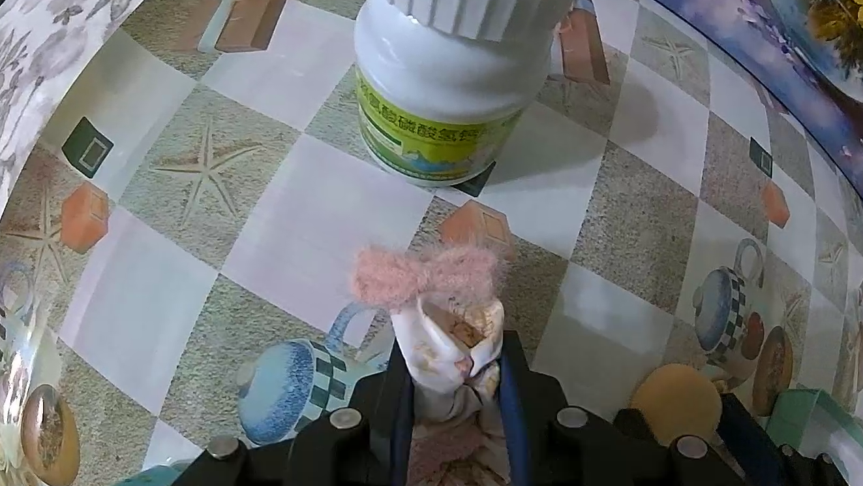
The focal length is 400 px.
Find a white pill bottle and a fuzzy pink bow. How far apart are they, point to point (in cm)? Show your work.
White pill bottle: pixel (454, 47), depth: about 8.3 cm
Fuzzy pink bow: pixel (427, 275), depth: about 10.3 cm
Offset in the image plane: about 5.3 cm
Depth offset = 10.3 - 8.3 = 2.0 cm
Total distance = sqrt(offset in the image plane^2 + depth offset^2) = sqrt(5.3^2 + 2.0^2) = 5.7 cm
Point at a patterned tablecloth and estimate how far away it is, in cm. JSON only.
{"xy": [245, 249], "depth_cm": 14.0}
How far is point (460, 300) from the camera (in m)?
0.104
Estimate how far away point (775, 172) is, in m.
0.204
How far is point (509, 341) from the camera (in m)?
0.108
